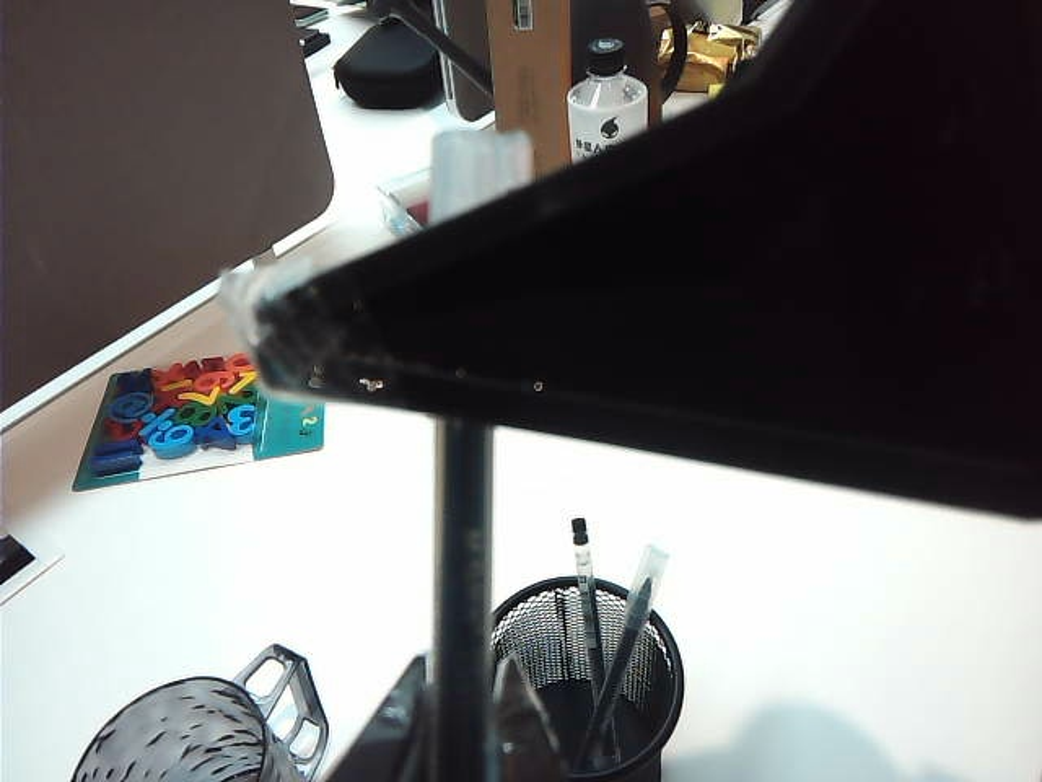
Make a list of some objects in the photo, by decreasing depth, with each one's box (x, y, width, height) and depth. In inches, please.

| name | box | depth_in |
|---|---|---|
| black case | [334, 18, 107, 91] | 38.9 |
| gold foil package | [658, 21, 102, 72] | 38.4 |
| brown cardboard box | [487, 0, 84, 176] | 26.4 |
| clear bottle | [567, 37, 81, 124] | 23.9 |
| colorful letter magnet set | [73, 354, 251, 136] | 22.5 |
| black mesh pen holder | [492, 577, 192, 205] | 14.1 |
| clear glass mug | [72, 645, 257, 137] | 13.5 |
| clear plastic pen | [571, 518, 48, 243] | 13.3 |

